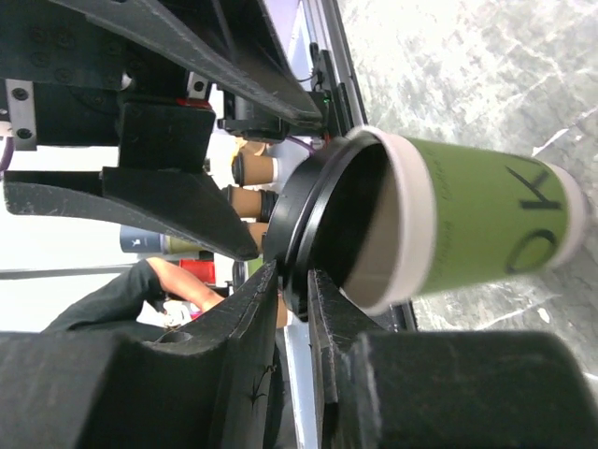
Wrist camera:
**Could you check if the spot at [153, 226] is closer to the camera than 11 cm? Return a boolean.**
false

